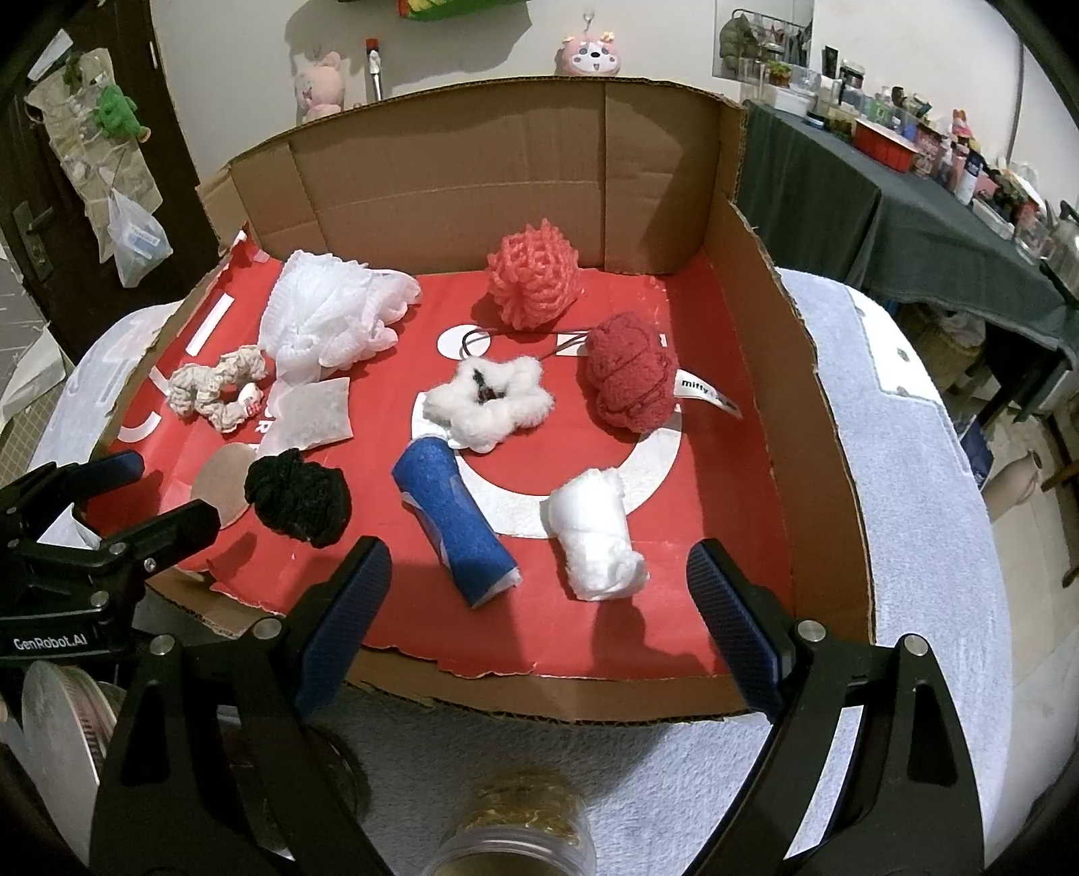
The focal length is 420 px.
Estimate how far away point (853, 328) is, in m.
0.243
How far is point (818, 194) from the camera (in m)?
0.556
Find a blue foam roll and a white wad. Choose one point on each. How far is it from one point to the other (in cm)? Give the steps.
Blue foam roll: pixel (455, 522), depth: about 15.9 cm
White wad: pixel (597, 535), depth: about 14.9 cm
Offset in the image plane: about 5.4 cm
Depth offset = 15.9 - 14.9 = 1.0 cm
Distance = sqrt(offset in the image plane^2 + depth offset^2) = sqrt(5.4^2 + 1.0^2) = 5.5 cm
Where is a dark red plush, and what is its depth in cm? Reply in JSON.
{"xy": [630, 380], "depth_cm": 18.1}
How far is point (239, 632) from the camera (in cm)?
11.1
